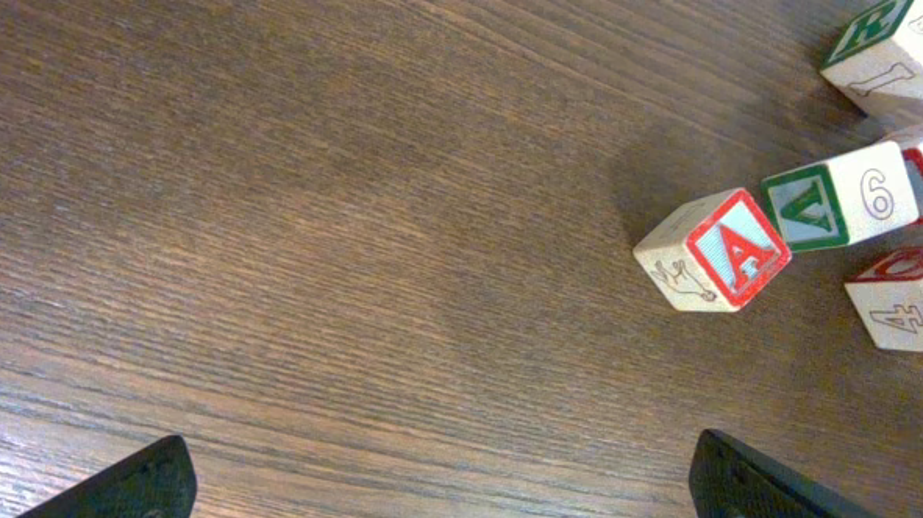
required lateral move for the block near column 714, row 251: Right
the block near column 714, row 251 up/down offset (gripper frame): Up: 1 cm
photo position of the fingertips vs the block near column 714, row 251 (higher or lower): Lower
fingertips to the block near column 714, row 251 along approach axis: 8 cm
